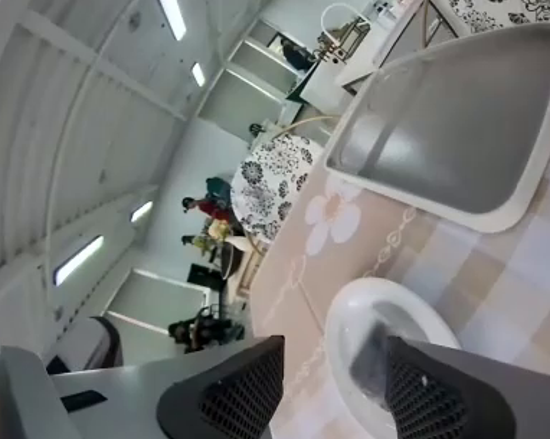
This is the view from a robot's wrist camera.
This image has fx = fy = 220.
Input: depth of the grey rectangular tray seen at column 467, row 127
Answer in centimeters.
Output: The distance from the camera to the grey rectangular tray seen at column 467, row 127 comes out to 13.8 centimetres.
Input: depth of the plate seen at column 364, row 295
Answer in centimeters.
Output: The distance from the camera to the plate seen at column 364, row 295 is 18.8 centimetres.
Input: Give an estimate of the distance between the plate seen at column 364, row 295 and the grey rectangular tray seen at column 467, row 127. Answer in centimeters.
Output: The vector from the plate seen at column 364, row 295 to the grey rectangular tray seen at column 467, row 127 has a length of 18.7 centimetres.
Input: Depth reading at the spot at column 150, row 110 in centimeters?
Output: In camera coordinates, the spot at column 150, row 110 has a depth of 338.3 centimetres.
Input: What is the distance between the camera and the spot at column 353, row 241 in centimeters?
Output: The range from the camera to the spot at column 353, row 241 is 25.7 centimetres.
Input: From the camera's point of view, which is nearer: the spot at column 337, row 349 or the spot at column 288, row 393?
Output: Comparing the spot at column 337, row 349 and the spot at column 288, row 393, the smaller distance from the camera belongs to the spot at column 337, row 349.
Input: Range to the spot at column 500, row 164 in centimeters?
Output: Looking through the camera, the spot at column 500, row 164 is about 10.3 centimetres away.
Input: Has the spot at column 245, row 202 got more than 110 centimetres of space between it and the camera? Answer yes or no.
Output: No.
